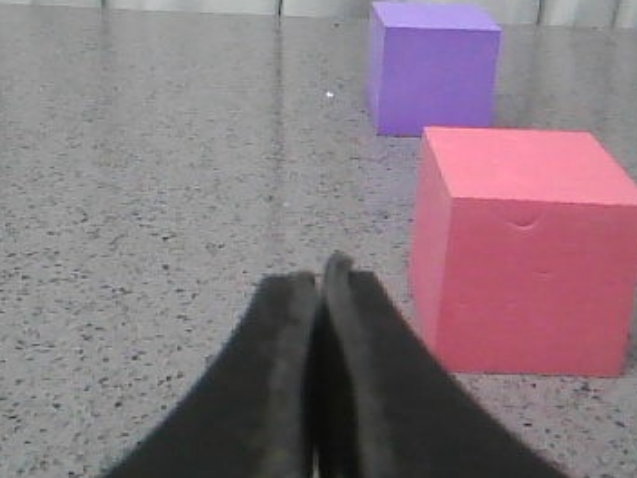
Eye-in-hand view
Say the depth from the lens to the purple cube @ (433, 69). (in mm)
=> Approximately 452mm.
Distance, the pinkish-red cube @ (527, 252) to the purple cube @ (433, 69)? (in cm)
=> About 21cm apart.
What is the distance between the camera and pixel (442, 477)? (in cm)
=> About 7cm from the camera.
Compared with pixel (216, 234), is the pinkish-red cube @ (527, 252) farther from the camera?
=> no
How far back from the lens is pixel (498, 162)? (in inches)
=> That's 11in.
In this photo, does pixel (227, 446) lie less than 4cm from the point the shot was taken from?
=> no
